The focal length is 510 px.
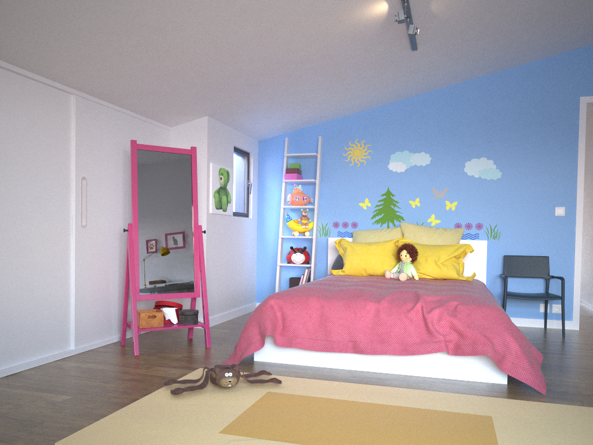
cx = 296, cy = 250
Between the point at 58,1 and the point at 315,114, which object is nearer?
the point at 58,1

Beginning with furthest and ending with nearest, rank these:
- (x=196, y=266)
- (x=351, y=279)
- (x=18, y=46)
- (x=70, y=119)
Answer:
(x=351, y=279), (x=196, y=266), (x=70, y=119), (x=18, y=46)

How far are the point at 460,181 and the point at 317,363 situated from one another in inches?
105

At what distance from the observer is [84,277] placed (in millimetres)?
3526

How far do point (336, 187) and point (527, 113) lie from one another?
6.34ft

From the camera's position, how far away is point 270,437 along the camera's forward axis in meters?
2.08

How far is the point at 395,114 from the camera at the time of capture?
516cm

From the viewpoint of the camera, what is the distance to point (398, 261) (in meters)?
4.65

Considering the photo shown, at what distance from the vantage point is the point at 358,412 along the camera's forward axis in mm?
2393

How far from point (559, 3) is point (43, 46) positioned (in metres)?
3.37

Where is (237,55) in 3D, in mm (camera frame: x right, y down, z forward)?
(-389, -1281, 3364)

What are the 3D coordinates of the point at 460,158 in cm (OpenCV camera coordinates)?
(159, -90, 499)

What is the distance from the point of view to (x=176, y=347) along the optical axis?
3699 millimetres

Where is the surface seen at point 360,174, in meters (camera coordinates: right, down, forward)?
(0.66, -0.78, 5.27)

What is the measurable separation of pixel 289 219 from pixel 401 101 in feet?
5.36

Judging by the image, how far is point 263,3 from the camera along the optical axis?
2.79 m

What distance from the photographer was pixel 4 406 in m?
2.41

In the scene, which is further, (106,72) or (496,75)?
(496,75)

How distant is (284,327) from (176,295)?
963 mm

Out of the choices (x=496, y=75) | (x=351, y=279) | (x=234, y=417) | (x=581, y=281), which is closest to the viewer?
(x=234, y=417)

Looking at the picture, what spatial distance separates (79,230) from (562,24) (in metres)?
3.94

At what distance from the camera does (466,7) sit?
336cm

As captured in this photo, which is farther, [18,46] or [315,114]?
[315,114]
